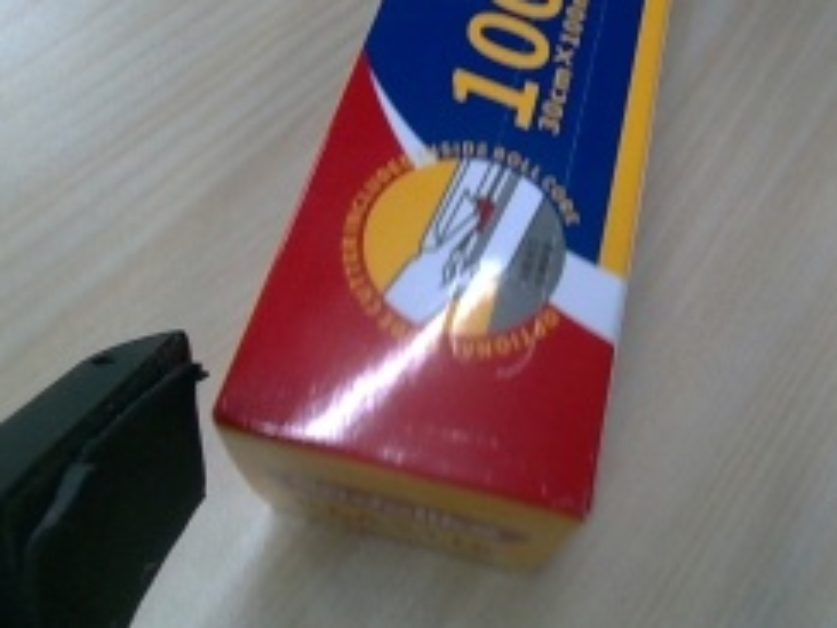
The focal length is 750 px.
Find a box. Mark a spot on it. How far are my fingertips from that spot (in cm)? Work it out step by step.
Where the fingertips would meet: pixel (516, 365), depth ≈ 11.4 cm
Box: pixel (409, 406), depth ≈ 10.3 cm
Forward = object depth − fingertip depth = 10.3 − 11.4 = -1.1 cm
Right of the fingertips ≈ -1.6 cm
Down from the fingertips ≈ 0.5 cm
Total distance = √(forward² + right² + down²) = √((-1.1)² + (-1.6)² + 0.5²) = 2.0 cm
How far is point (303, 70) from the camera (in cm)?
19.4
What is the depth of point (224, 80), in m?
0.190
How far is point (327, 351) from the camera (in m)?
0.105
